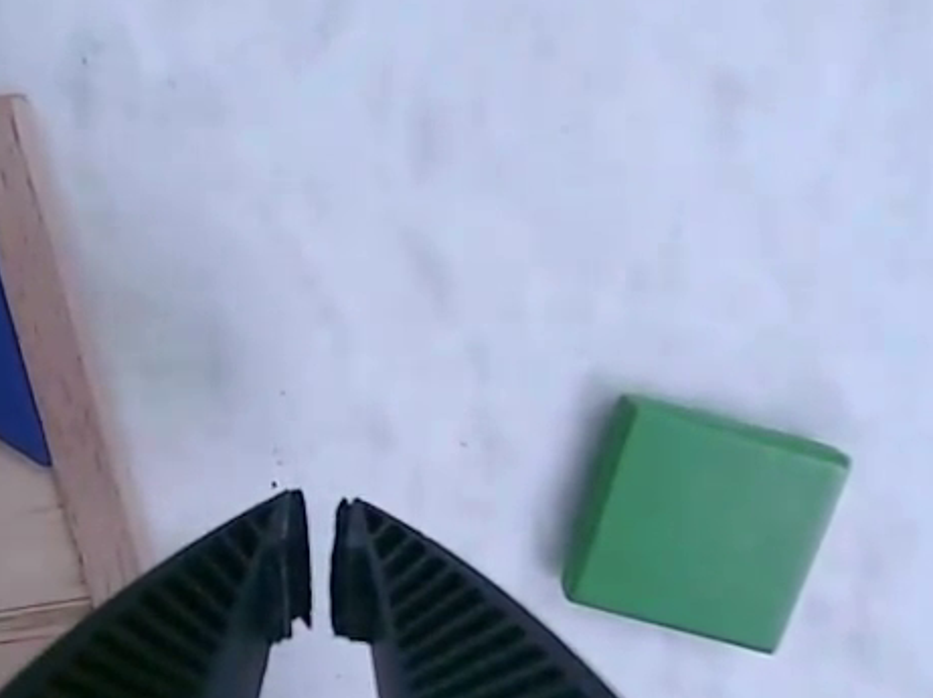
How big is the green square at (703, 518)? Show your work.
Actual size ≈ 3.6 cm
Opposite edges: (673, 628), (731, 420)
Size in the image = √((731 − 673)² + (628 − 420)²) = 216 px
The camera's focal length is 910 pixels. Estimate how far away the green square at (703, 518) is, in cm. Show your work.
Depth = focal length × actual size / size in the image = 910 × 3.6 / 216 = 15.2 cm
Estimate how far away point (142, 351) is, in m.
0.154
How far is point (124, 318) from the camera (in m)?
0.153
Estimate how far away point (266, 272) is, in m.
0.149
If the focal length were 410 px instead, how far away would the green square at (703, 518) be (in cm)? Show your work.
Depth = focal length × actual size / size in the image = 410 × 3.6 / 216 = 6.8 cm
